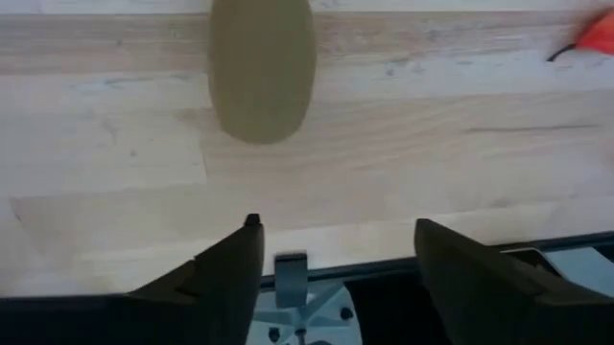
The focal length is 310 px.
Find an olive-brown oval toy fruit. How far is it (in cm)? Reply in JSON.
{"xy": [261, 29], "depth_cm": 15.1}
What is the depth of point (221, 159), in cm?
18.8
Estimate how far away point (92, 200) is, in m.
0.188
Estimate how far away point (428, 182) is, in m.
0.224
